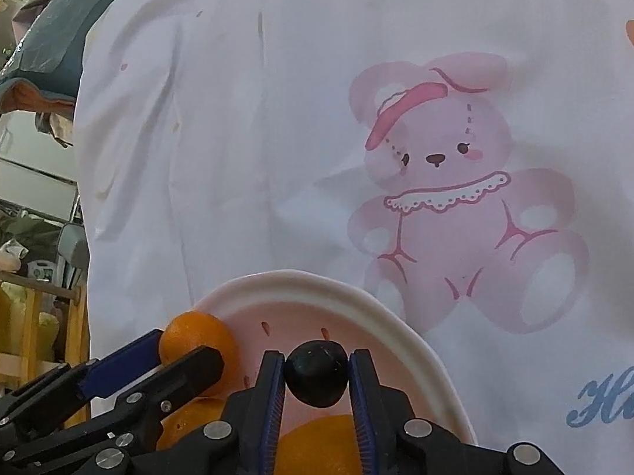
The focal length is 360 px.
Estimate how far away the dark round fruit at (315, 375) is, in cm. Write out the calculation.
True size ≈ 2.2 cm
Edge pixels: (315, 340), (315, 407)
Apparent size = 407 − 340 = 67 px
Distance = focal length × true size ÷ apparent size = 360 × 2.2 ÷ 67 = 11.8 cm
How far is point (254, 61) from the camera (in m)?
0.240
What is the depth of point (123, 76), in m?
0.307
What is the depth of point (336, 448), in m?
0.119
